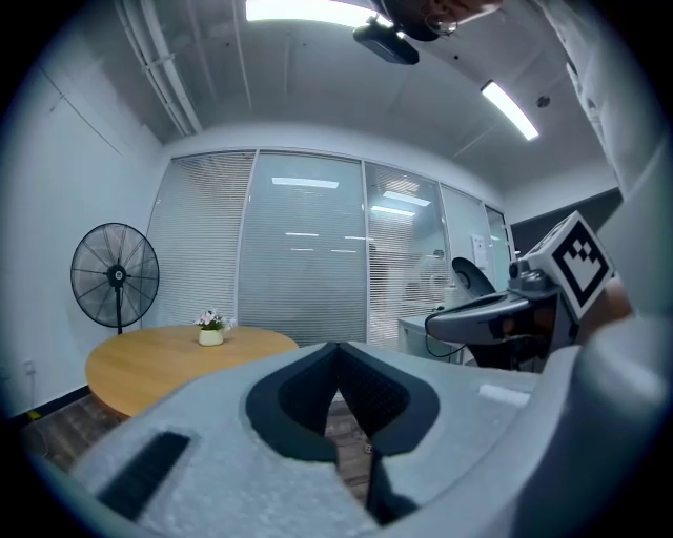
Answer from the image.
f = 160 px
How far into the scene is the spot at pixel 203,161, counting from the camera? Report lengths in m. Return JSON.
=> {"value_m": 1.161}
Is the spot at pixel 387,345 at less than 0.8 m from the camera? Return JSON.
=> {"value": false}
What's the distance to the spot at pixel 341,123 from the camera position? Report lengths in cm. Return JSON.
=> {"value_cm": 155.9}
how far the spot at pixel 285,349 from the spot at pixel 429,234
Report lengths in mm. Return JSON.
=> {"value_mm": 1776}
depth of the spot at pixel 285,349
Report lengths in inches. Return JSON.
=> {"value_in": 27.7}
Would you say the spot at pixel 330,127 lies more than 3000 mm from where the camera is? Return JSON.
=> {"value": false}
